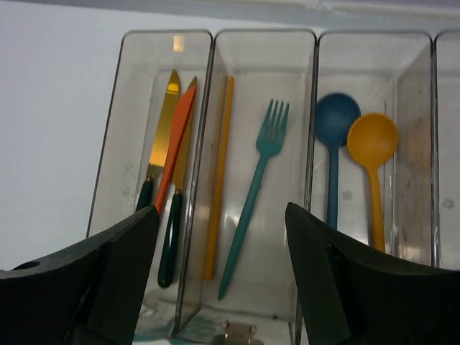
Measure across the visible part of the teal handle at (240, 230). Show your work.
Real size ≈ 13.2 cm
Edge pixels: (219, 299), (265, 155)
Apparent size = √((265 - 219)² + (299 - 155)²) = 151 px
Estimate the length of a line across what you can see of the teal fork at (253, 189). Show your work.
Real size ≈ 18.4 cm
Edge pixels: (217, 297), (283, 102)
Apparent size = √((283 - 217)² + (297 - 102)²) = 206 px
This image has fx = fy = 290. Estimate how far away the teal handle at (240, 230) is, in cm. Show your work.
Depth = focal length × real size / apparent size = 290 × 13.2 / 151 = 25.4 cm
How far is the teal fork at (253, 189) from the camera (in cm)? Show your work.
Depth = focal length × real size / apparent size = 290 × 18.4 / 206 = 25.9 cm
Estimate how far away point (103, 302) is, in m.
0.09
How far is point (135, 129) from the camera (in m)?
0.29
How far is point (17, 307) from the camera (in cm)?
5.4
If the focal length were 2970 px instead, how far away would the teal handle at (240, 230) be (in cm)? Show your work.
Depth = focal length × real size / apparent size = 2970 × 13.2 / 151 = 259.6 cm
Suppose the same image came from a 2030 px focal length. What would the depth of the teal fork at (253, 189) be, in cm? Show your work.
Depth = focal length × real size / apparent size = 2030 × 18.4 / 206 = 181.3 cm
